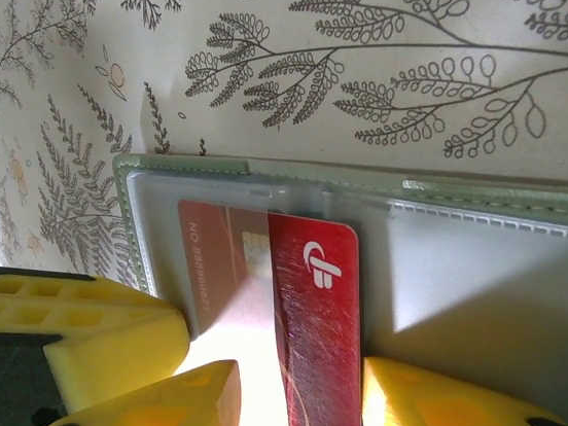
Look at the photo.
(1) What is the depth value of the red credit card at (320, 318)?
Solution: Around 93 mm.
(2) Please report the distance between the lens and the spot at (322, 362).
Solution: Around 96 mm.
(3) Depth to the spot at (94, 132), please.
Solution: Around 153 mm.
(4) How far back from the lens is the spot at (288, 363)?
Solution: Around 104 mm.
(5) What's the depth to the spot at (371, 227)?
Solution: Around 84 mm.
